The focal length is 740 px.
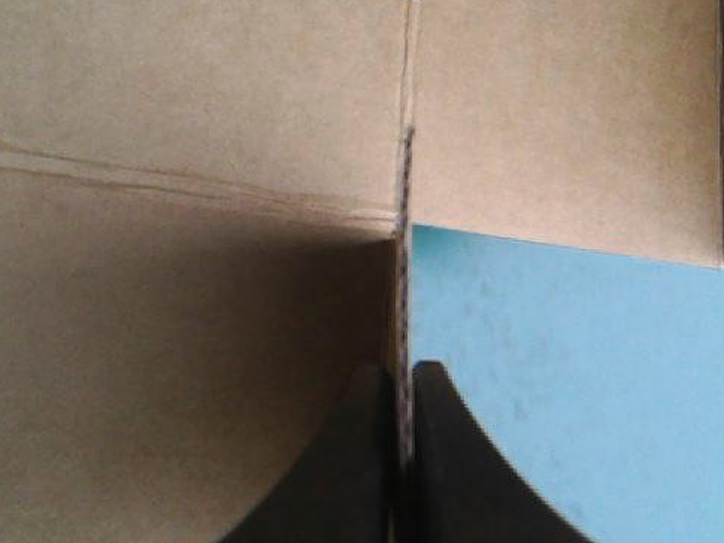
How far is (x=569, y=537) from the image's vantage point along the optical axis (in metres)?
0.07

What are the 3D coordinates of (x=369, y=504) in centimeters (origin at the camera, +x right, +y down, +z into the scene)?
(0.1, 2.5, 8.1)

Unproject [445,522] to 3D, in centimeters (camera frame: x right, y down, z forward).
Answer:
(0.8, 2.5, 7.6)

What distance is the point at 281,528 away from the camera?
0.08 m

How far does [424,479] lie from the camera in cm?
8.7

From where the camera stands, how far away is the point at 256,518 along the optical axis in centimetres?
7.8

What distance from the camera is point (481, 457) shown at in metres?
0.09

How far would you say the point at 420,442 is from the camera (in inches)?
3.74

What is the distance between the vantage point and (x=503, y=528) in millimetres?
75

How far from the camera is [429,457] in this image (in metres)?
0.09

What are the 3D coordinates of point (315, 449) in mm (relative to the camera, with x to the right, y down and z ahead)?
(-6, 22, 93)

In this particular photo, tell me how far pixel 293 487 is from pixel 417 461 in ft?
0.06

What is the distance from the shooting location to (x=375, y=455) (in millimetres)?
91
